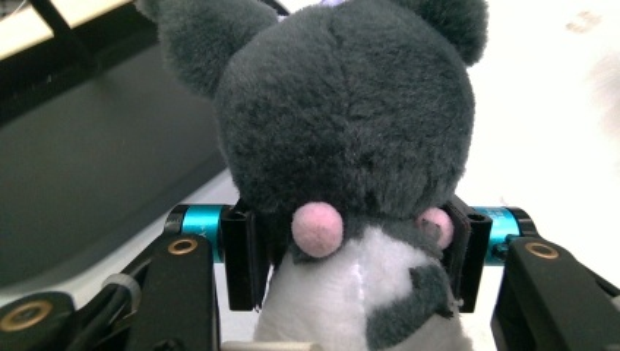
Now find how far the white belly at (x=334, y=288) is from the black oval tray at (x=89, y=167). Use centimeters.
23.0 centimeters
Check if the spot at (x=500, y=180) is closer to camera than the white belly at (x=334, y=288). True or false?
False
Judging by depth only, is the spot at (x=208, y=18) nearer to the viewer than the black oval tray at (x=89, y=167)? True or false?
True
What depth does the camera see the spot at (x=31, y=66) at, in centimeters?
23.4 centimeters
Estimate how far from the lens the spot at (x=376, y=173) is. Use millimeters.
66 millimeters
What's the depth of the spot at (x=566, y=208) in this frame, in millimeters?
247 millimeters
